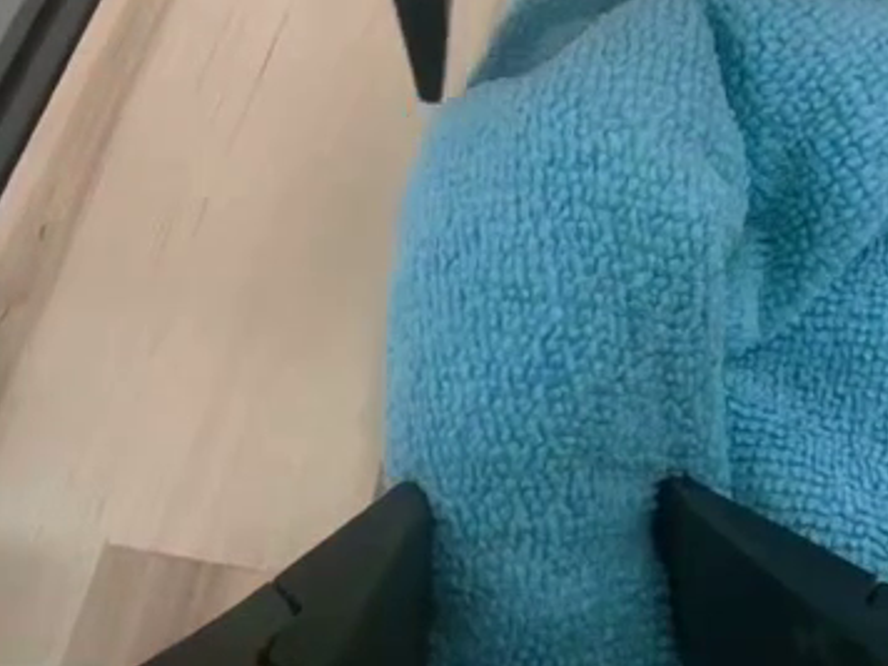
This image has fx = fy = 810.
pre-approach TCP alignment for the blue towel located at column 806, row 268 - Right: 39 mm; up: 28 mm.
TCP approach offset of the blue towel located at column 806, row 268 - 21 mm.
